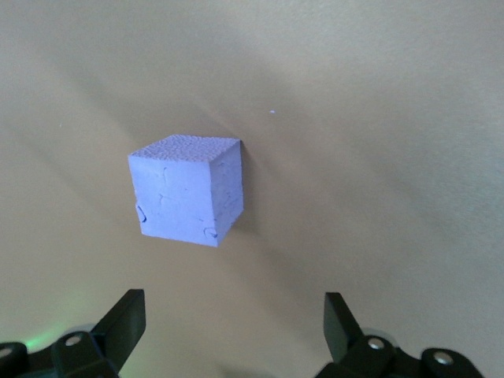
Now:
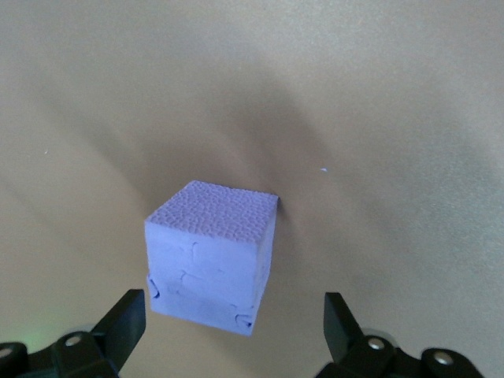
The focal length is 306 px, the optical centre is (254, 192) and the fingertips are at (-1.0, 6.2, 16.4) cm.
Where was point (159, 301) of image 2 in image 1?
[147, 224]
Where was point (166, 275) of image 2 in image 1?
[148, 200]
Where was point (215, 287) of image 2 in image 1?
[185, 205]
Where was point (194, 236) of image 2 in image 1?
[164, 162]
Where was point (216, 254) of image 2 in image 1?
[181, 175]
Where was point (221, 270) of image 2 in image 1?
[186, 189]
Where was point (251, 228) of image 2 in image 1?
[208, 155]
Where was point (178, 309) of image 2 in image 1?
[161, 229]
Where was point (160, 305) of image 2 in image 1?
[148, 228]
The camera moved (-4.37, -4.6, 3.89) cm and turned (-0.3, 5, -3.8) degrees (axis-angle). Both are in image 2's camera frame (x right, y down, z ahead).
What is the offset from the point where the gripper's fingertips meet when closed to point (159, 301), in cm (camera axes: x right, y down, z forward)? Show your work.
In image 1: (147, 224)
Lens distortion: small
Without the rotation = (147, 224) rotated by (0.3, -5, 3.8) degrees = (114, 215)
Shift in y = 215 - 301 = -86 px
Pixels from centre = 215 - 192 = 23 px
Depth = (focal length * move down - pixels from centre * move ahead) / shift = (306 * (-4.6) - 23 * 3.89) / (-86) = (-1407.6 - 89.47) / (-86) = -1497.07 / (-86) = 17.4 cm
Right of the camera = (x - centre x) * depth / focal length = (159 - 254) * 17.4 / 306 = -5.4 cm
Down from the camera = (y - centre y) * depth / focal length = (301 - 192) * 17.4 / 306 = 6.2 cm
Offset = (right, down, depth) - fingertips = (-5.4, 6.2, 17.4) - (-1.0, 6.2, 16.4) = (-4.4, 0.0, 1.0) cm
Would the fingertips close on that exact spot? maybe
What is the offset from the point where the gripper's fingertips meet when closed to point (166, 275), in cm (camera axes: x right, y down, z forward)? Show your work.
In image 1: (148, 200)
Lens distortion: small
Without the rotation = (148, 200) rotated by (0.3, -5, 3.8) degrees = (117, 190)
Shift in y = 190 - 275 = -85 px
Pixels from centre = 190 - 192 = -2 px
Depth = (focal length * move down - pixels from centre * move ahead) / shift = (306 * (-4.6) - (-2) * 3.89) / (-85) = (-1407.6 - (-7.78)) / (-85) = -1399.82 / (-85) = 16.5 cm
Right of the camera = (x - centre x) * depth / focal length = (166 - 254) * 16.5 / 306 = -4.7 cm
Down from the camera = (y - centre y) * depth / focal length = (275 - 192) * 16.5 / 306 = 4.5 cm
Offset = (right, down, depth) - fingertips = (-4.7, 4.5, 16.5) - (-1.0, 6.2, 16.4) = (-3.7, -1.7, 0.1) cm
Would the fingertips close on that exact spot? maybe
